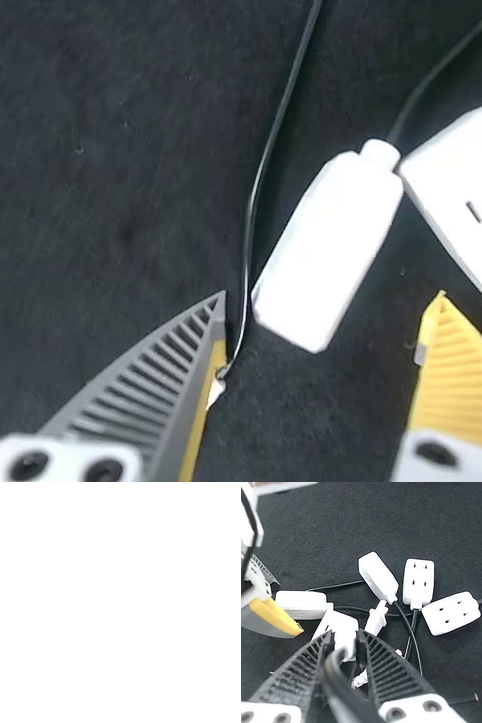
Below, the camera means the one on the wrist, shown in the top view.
Seen from the camera, the plain white block at pixel (328, 252) lies at a depth of 11.4 centimetres.
Seen from the camera, the spot at pixel (239, 320) lies at a depth of 14.9 centimetres.
Seen from the camera, the spot at pixel (448, 355) lies at a depth of 9.5 centimetres.
Seen from the camera, the spot at pixel (252, 223) lies at a depth of 14.3 centimetres.
